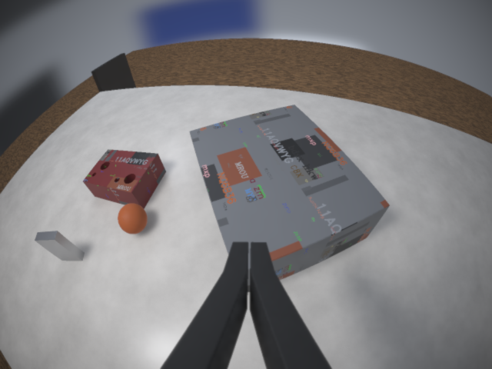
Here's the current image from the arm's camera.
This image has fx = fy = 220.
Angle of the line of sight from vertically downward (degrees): 41
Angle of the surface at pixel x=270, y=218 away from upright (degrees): 90
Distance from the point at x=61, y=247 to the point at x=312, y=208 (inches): 12.8
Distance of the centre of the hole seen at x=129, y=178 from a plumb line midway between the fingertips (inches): 9.7
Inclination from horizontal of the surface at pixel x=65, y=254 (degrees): 90
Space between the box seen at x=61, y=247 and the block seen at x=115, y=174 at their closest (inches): 3.9
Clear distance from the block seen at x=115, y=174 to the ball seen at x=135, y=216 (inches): 0.3
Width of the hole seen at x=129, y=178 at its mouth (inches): 0.8
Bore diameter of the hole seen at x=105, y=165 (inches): 0.8
